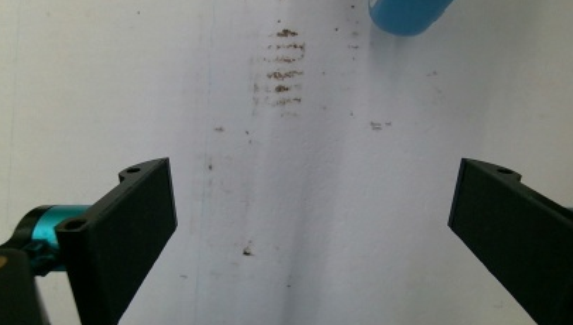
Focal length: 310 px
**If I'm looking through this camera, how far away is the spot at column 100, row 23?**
0.264 m

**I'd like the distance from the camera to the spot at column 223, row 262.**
0.251 m

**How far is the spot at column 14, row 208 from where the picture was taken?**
0.269 m

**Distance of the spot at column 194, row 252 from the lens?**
0.253 m

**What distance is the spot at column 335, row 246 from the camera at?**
0.243 m

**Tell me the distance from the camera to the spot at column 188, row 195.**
0.254 m

